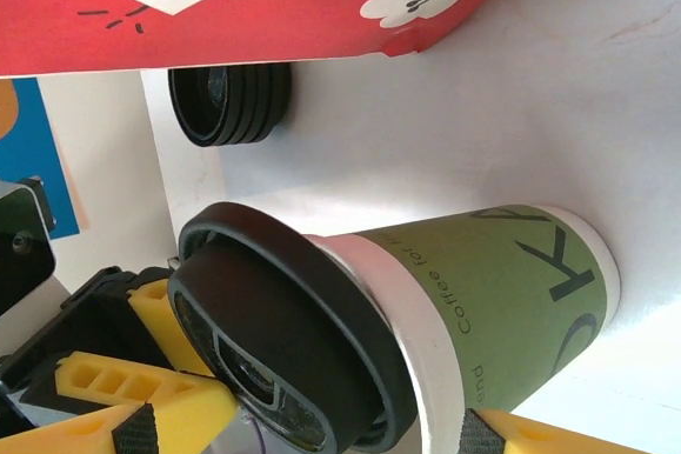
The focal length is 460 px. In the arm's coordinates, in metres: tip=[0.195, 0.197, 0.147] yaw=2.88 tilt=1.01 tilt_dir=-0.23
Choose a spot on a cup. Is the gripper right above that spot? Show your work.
Cup: pixel (493, 298)
Where the gripper would land: (425, 370)
Gap right in the image ~ -0.008 m (as if seen from straight overhead; perspective puts the point's pixel right of the landing spot)
Gap up in the image ~ 0.005 m
Image right, in the arm's axes = (cos(yaw), sin(yaw)) = (cos(2.88), sin(2.88)) = (-0.966, 0.259)
Image up, in the arm's axes = (-sin(yaw), cos(yaw)) = (-0.259, -0.966)
Move = gap right * image right + gap up * image up = -0.008 * (-0.966, 0.259) + 0.005 * (-0.259, -0.966) = (0.006, -0.007) m
New position = tip + move = (0.195, 0.197) + (0.006, -0.007) = (0.201, 0.190) m
Distance to move = sqrt(0.006**2 + (-0.007)**2) = 0.009 m
Lined up (within 0.02 m)? 0.009 < 0.02, so yes
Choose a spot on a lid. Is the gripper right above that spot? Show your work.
Lid: pixel (281, 333)
Where the gripper would land: (425, 370)
Gap right in the image ~ -0.021 m
Gap up in the image ~ 0.008 m
Image right, in the arm's axes = (cos(yaw), sin(yaw)) = (cos(2.88), sin(2.88)) = (-0.966, 0.259)
Image up, in the arm's axes = (-sin(yaw), cos(yaw)) = (-0.259, -0.966)
Move = gap right * image right + gap up * image up = -0.021 * (-0.966, 0.259) + 0.008 * (-0.259, -0.966) = (0.018, -0.013) m
New position = tip + move = (0.195, 0.197) + (0.018, -0.013) = (0.213, 0.184) m
Distance to move = sqrt(0.018**2 + (-0.013)**2) = 0.022 m
Lined up (within 0.02 m)? 0.022 >= 0.02, so no
